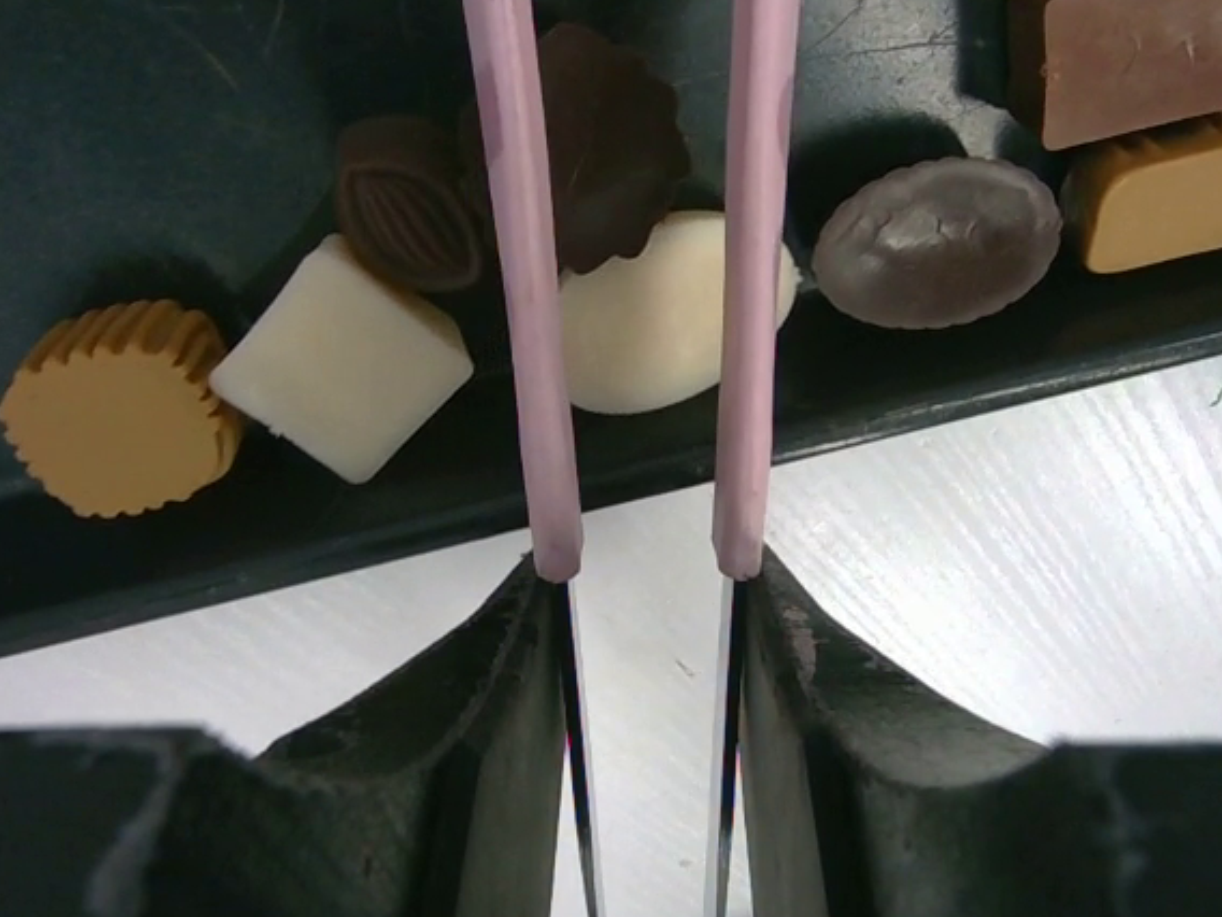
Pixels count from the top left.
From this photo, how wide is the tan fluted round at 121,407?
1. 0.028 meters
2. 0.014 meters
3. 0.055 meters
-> 1
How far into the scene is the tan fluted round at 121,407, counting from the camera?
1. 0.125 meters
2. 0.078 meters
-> 1
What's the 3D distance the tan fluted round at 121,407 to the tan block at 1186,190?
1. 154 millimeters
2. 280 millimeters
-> 1
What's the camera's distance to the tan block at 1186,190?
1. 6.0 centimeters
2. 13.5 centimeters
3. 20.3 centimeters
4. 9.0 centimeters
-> 2
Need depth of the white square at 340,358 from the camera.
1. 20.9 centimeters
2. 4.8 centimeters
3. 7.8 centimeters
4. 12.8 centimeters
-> 4
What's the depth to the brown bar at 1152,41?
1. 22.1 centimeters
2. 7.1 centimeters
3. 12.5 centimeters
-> 3
